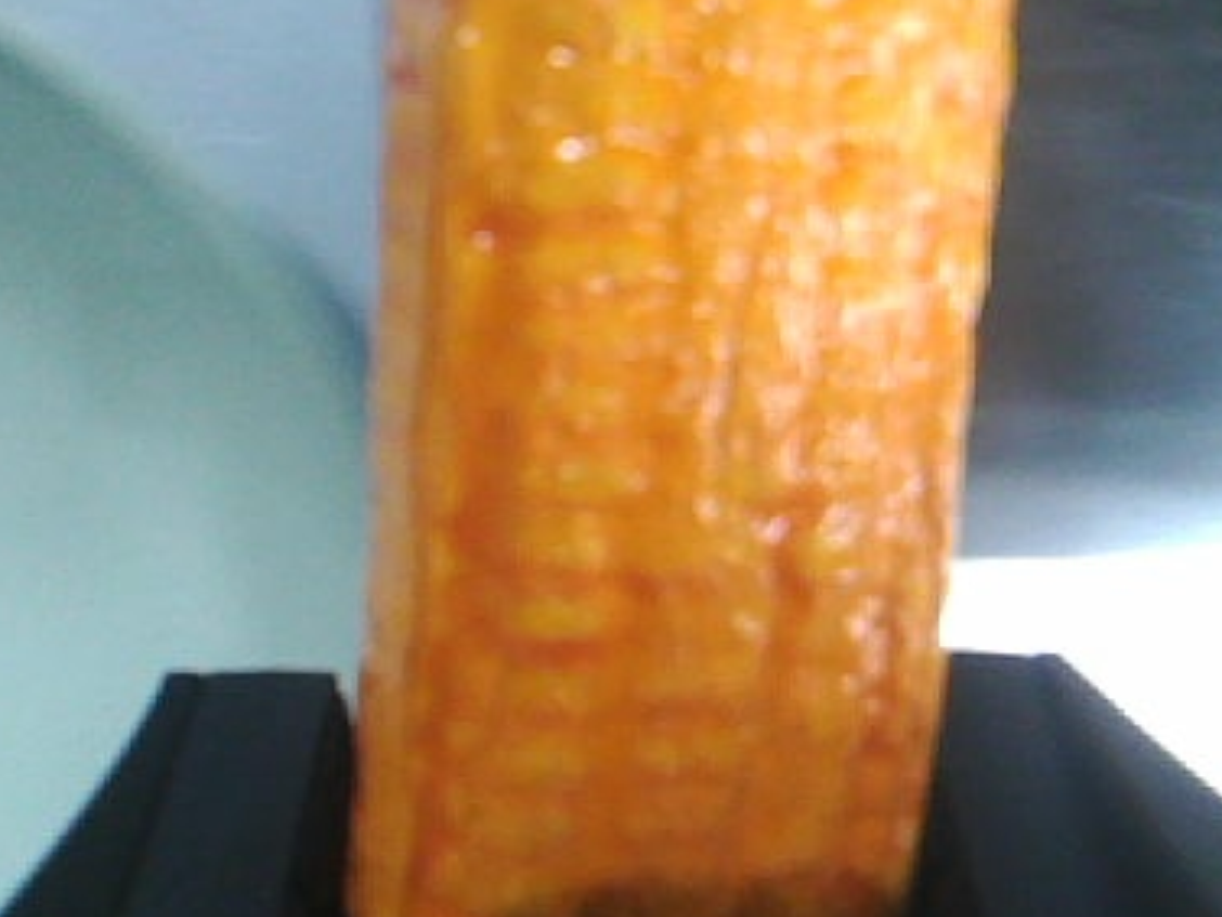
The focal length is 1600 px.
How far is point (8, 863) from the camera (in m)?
0.22
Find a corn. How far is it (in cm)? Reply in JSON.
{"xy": [700, 63], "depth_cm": 8.1}
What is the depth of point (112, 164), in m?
0.20
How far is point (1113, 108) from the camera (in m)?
0.16
